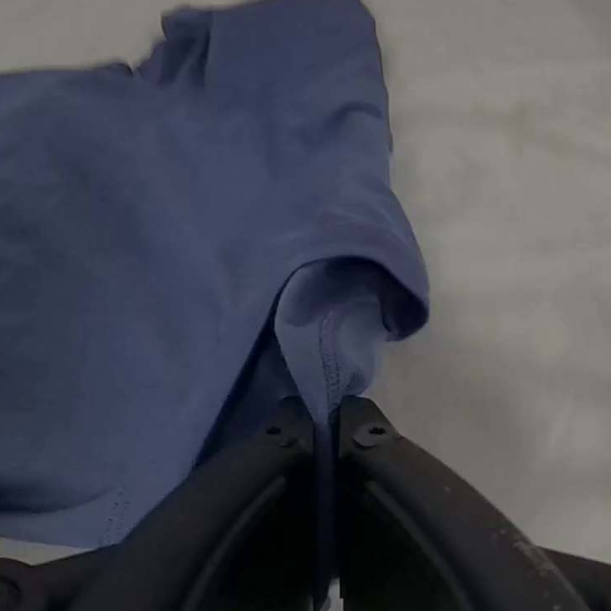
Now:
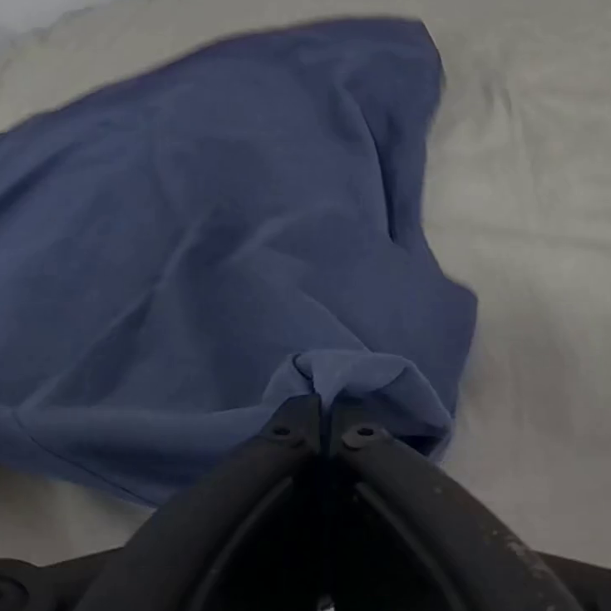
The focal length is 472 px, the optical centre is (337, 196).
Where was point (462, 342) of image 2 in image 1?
hidden
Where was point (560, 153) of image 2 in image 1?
[426, 213]
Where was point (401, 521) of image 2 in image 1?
on the gripper
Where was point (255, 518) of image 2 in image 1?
on the gripper
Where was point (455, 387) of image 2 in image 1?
hidden
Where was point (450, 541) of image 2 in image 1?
on the gripper
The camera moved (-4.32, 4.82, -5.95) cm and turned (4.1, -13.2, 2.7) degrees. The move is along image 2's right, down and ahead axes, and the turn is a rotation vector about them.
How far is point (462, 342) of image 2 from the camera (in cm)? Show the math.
In image 1: hidden, so can't triangulate
Depth by eye ≈ 19.7 cm
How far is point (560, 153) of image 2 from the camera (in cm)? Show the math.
In image 1: (426, 213)
Lens distortion: too large to triangulate
Depth by eye ≈ 27.3 cm
